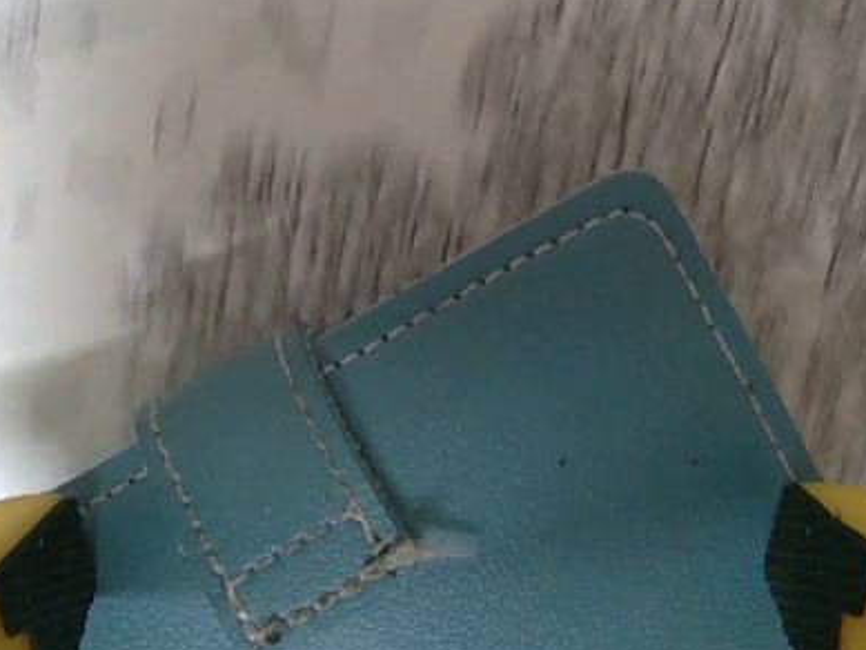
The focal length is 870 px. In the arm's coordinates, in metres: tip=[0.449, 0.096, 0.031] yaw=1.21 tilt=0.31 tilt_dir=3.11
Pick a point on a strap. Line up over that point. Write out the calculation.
Strap: at (281, 490)
Where the gripper would land: (434, 512)
Offset right in the picture ≈ -0.017 m
Offset up in the picture ≈ 0.002 m
Picture right, in the arm's axes = (cos(yaw), sin(yaw)) = (cos(1.21), sin(1.21)) = (0.353, 0.936)
Picture up, in the arm's axes = (-sin(yaw), cos(yaw)) = (-0.936, 0.353)
Move = offset right * picture right + offset up * picture up = -0.017 * (0.353, 0.936) + 0.002 * (-0.936, 0.353) = (-0.008, -0.015) m
New position = tip + move = (0.449, 0.096) + (-0.008, -0.015) = (0.441, 0.081) m
Length of the move = sqrt((-0.008)^2 + (-0.015)^2) = 0.017 m
Already lined up (within 0.02 m)? 0.017 < 0.02, so yes
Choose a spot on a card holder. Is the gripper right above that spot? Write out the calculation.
Card holder: at (548, 424)
Where the gripper would land: (434, 512)
Offset right in the picture ≈ 0.012 m
Offset up in the picture ≈ 0.010 m
Picture right, in the arm's axes = (cos(yaw), sin(yaw)) = (cos(1.21), sin(1.21)) = (0.353, 0.936)
Picture up, in the arm's axes = (-sin(yaw), cos(yaw)) = (-0.936, 0.353)
Move = offset right * picture right + offset up * picture up = 0.012 * (0.353, 0.936) + 0.010 * (-0.936, 0.353) = (-0.005, 0.015) m
New position = tip + move = (0.449, 0.096) + (-0.005, 0.015) = (0.444, 0.111) m
Length of the move = sqrt((-0.005)^2 + 0.015^2) = 0.016 m
Lined up (within 0.02 m)? 0.016 < 0.02, so yes
